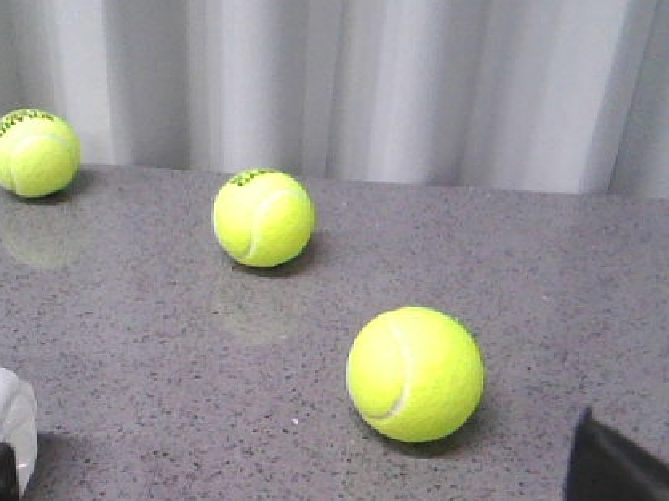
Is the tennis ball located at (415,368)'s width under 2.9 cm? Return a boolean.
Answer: false
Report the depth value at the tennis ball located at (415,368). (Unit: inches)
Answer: 14.5 in
